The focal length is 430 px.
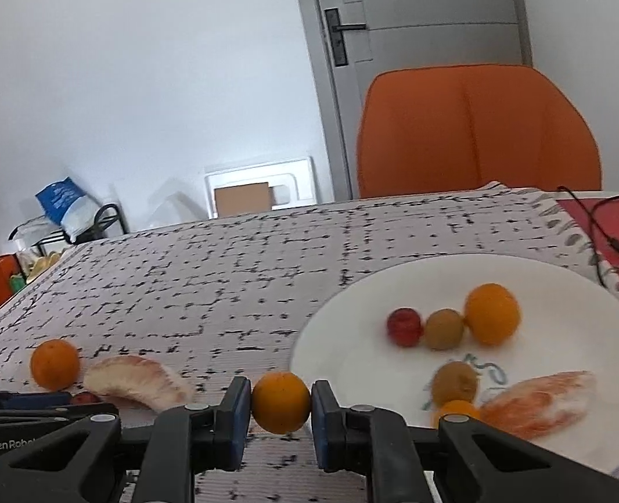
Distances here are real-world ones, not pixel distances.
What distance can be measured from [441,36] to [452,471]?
5.672ft

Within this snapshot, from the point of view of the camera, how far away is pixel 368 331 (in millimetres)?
277

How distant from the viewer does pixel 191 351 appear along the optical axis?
31.3cm

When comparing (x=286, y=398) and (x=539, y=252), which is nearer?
(x=286, y=398)

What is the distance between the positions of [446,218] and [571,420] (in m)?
0.291

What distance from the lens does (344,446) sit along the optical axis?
9.2 centimetres

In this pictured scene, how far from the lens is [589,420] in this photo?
0.576ft

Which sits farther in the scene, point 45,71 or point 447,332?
point 45,71

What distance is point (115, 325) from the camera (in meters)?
0.358

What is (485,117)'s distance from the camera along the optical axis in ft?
2.470

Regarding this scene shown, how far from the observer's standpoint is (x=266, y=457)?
0.212m

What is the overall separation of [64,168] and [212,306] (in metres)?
1.955

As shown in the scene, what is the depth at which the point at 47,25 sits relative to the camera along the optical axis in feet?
5.149

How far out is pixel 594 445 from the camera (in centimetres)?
15.3

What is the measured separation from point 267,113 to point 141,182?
0.671 m

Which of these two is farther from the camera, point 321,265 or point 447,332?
point 321,265

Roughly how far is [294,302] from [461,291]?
0.135 m

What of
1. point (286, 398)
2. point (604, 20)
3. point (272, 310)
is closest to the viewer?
point (286, 398)

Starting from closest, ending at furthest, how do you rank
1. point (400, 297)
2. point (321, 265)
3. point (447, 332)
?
point (447, 332) < point (400, 297) < point (321, 265)

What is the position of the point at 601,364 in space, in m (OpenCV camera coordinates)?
(0.169, 0.061, 0.202)

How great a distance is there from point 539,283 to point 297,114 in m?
1.549

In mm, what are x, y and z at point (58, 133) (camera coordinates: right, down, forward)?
(-1206, -601, 1808)

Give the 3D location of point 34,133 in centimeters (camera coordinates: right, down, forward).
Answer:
(-136.8, -62.6, 181.1)
